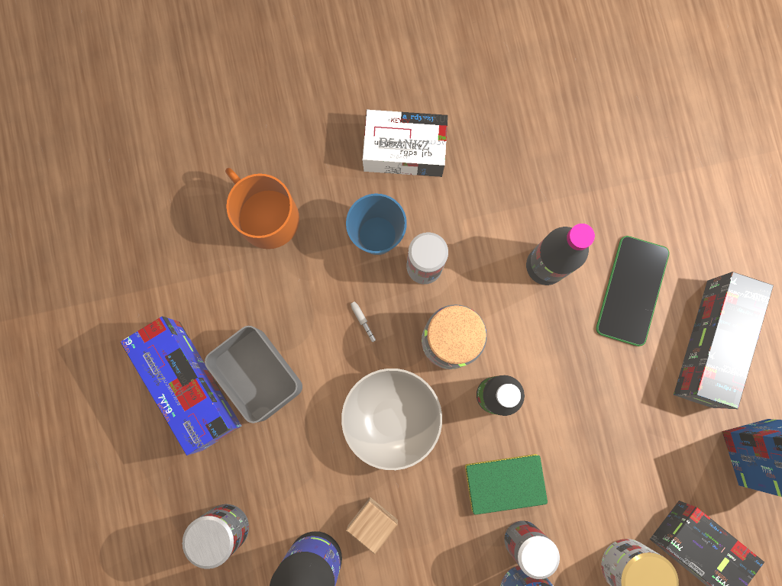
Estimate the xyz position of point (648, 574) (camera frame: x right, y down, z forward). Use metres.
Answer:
(0.331, 0.363, 1.055)

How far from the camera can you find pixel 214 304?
120.8cm

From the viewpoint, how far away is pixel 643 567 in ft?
3.46

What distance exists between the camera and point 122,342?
1107 millimetres

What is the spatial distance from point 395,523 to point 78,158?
0.71 meters

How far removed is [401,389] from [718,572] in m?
0.49

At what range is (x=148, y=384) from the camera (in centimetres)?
110.0

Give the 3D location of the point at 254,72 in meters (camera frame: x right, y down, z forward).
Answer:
(-0.208, -0.336, 1.251)

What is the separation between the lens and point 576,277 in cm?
121.3

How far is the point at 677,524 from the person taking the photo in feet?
3.67

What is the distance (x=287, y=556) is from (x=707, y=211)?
2.551ft

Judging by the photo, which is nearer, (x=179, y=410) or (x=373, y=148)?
(x=179, y=410)

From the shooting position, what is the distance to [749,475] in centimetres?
112.9

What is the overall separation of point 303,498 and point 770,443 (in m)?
0.63

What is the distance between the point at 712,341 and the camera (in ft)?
3.64

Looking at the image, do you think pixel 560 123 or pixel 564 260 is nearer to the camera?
pixel 564 260

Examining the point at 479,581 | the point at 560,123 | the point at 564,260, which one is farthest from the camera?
the point at 560,123
